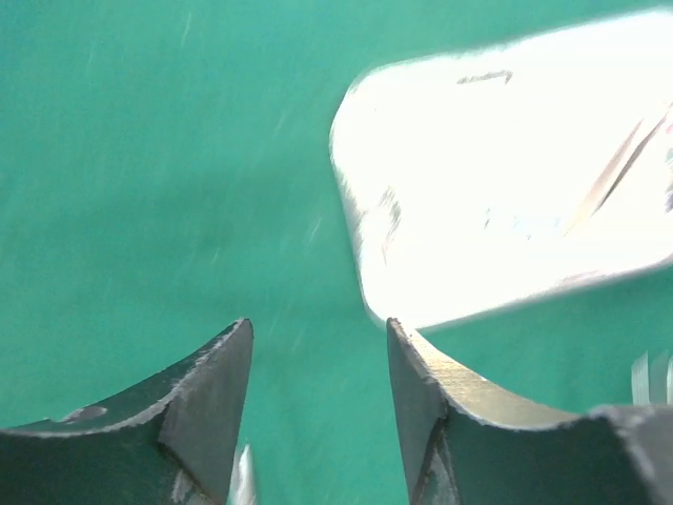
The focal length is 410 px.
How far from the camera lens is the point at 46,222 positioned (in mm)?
252

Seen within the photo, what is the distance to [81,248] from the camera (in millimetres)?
258

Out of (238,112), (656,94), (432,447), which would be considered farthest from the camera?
(656,94)

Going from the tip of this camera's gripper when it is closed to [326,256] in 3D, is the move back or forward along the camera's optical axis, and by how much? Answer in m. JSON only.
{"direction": "forward", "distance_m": 0.127}

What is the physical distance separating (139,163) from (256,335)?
13.3 centimetres

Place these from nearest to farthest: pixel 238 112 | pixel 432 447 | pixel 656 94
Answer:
pixel 432 447 < pixel 238 112 < pixel 656 94

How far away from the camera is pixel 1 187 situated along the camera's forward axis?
0.246 m

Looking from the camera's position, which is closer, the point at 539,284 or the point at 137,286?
the point at 137,286

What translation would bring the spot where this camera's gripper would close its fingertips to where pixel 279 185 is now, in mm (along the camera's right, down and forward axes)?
(-33, -69, 114)

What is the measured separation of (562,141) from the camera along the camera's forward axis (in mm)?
273

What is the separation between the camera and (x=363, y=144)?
26.0 centimetres

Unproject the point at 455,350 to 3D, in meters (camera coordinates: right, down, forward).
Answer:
(0.082, 0.070, 0.300)

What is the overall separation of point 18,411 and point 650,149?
18.50 inches

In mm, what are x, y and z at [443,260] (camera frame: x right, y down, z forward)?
(68, 3, 280)

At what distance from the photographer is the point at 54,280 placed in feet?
0.853

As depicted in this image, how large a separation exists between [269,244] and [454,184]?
12.8 cm

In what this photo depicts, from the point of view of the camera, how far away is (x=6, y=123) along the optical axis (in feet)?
0.784

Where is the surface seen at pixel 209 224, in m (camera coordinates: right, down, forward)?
(-0.086, -0.020, 0.263)

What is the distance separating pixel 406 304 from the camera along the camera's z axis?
0.931 feet

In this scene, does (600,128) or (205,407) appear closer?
(205,407)

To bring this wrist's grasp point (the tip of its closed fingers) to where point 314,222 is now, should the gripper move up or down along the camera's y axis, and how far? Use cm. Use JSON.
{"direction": "up", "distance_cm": 4.6}

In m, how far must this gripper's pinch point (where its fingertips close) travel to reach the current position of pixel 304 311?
0.135

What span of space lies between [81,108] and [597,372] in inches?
15.90

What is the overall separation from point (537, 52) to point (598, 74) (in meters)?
0.046

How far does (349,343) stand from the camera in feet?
0.950

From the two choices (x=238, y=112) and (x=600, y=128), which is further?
(x=600, y=128)

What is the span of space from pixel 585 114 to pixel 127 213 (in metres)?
0.305
